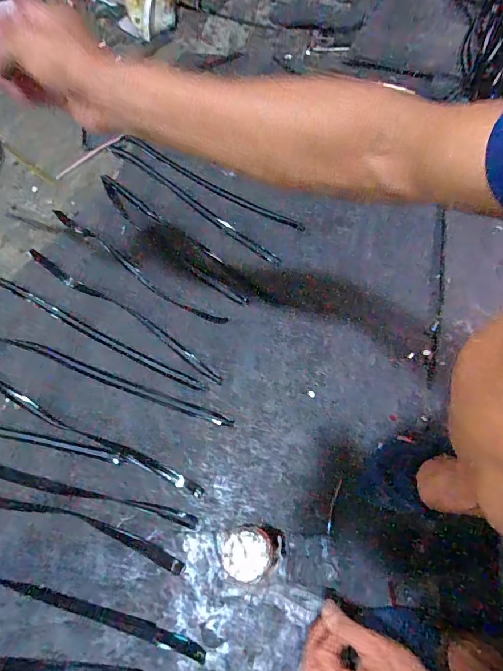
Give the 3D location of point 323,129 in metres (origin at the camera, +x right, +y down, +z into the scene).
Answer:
(0.056, -0.159, 0.293)

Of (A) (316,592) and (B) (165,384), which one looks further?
(B) (165,384)

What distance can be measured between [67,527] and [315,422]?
391 millimetres

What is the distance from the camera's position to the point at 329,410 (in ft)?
2.006

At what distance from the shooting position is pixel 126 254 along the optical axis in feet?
2.366

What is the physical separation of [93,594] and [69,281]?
50.7 centimetres

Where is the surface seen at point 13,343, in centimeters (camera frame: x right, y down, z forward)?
(-41.8, 1.4, 66.8)

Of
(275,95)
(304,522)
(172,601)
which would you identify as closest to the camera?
(275,95)

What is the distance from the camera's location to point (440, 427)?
0.589 meters

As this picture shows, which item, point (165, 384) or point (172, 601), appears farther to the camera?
point (165, 384)

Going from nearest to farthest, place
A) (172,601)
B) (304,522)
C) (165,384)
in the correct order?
(172,601) < (304,522) < (165,384)

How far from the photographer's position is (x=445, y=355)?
62.8 cm

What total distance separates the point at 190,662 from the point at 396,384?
0.474m

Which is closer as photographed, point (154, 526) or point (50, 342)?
point (154, 526)

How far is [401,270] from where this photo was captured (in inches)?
26.65

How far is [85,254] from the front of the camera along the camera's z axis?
73.1 cm

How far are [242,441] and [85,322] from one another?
1.148ft

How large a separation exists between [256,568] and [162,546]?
0.202m

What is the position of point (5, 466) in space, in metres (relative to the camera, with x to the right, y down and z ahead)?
(-0.367, 0.196, 0.569)

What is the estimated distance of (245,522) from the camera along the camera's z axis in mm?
547

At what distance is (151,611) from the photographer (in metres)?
0.491

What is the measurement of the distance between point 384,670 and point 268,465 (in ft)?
0.881

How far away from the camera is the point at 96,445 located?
58.8cm
